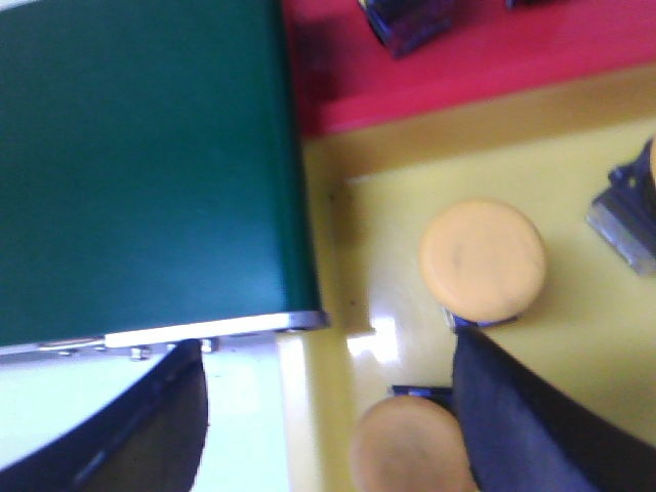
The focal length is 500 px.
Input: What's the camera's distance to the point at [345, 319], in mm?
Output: Approximately 234 millimeters.
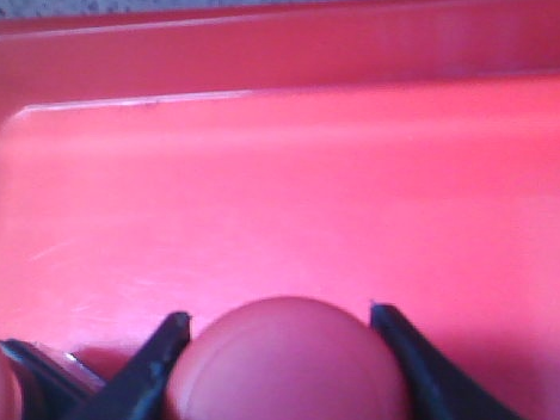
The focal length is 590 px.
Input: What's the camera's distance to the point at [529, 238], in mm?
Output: Approximately 186 millimeters.
